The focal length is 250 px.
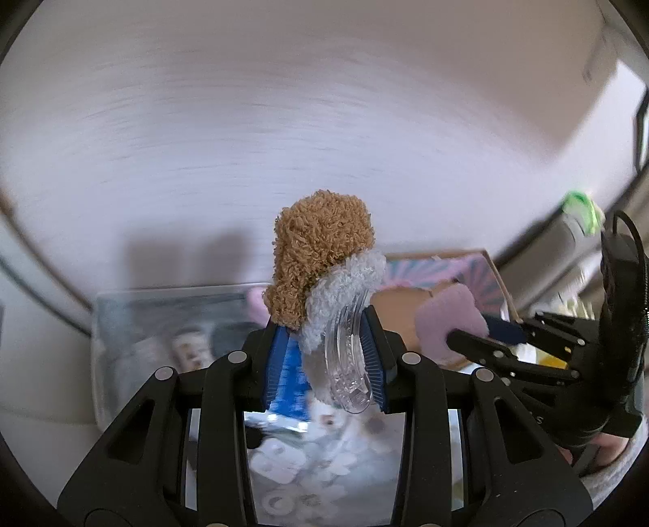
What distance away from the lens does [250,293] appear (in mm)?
306

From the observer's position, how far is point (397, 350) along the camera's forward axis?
3.28 inches

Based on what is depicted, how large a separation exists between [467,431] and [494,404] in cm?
1.1

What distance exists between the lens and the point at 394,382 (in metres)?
0.07

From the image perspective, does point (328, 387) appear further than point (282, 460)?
No

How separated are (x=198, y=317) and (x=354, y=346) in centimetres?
27.5

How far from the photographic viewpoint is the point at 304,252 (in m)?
0.09

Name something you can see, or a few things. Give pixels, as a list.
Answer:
- clear hair clip [349, 365]

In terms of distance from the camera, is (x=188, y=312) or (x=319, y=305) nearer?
(x=319, y=305)

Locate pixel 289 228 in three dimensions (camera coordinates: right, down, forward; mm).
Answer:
(-13, -13, 94)

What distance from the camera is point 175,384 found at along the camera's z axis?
62 mm

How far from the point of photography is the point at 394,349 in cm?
8.4

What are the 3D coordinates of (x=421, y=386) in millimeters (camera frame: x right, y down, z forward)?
(29, 36, 63)

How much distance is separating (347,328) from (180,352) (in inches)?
10.91

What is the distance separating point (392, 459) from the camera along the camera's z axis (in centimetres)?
25.6

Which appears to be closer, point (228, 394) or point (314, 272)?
point (228, 394)

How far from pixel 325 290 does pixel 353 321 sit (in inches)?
0.85

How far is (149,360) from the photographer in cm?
25.7
